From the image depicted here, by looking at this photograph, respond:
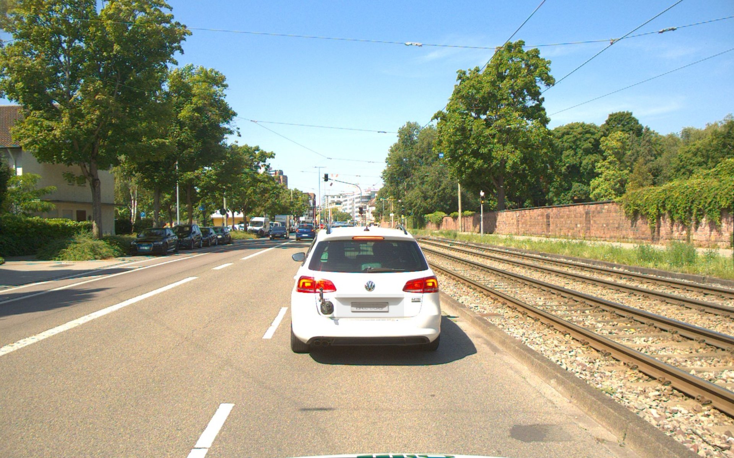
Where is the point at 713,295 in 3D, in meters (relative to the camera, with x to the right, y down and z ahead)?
(6.80, 1.33, 12.35)

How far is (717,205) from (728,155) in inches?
72.1

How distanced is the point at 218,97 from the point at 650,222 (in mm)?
30047

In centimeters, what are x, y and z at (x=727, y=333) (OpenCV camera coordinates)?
(430, 126, 750)

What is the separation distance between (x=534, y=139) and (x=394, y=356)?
50.8m

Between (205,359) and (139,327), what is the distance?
2606 millimetres

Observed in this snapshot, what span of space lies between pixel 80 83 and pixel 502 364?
35593 millimetres

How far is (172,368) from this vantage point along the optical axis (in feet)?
21.1

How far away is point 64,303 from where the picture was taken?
12.0m

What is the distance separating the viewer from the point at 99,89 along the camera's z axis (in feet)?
97.2

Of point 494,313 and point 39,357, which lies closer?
point 39,357

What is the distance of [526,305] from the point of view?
10.5m

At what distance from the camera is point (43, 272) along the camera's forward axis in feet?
75.0

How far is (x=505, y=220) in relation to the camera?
53.9m

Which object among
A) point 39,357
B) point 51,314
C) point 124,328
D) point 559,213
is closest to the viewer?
point 39,357

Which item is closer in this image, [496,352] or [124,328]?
[496,352]

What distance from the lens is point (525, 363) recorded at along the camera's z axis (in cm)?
670

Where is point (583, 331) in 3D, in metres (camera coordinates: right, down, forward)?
(2.76, 1.33, 8.09)

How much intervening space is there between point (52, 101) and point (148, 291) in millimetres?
22003

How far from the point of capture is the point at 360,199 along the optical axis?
64.6m

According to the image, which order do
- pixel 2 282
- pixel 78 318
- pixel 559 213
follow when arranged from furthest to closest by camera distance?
pixel 559 213 → pixel 2 282 → pixel 78 318

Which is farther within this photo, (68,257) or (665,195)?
(68,257)

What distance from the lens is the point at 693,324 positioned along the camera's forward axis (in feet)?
26.8
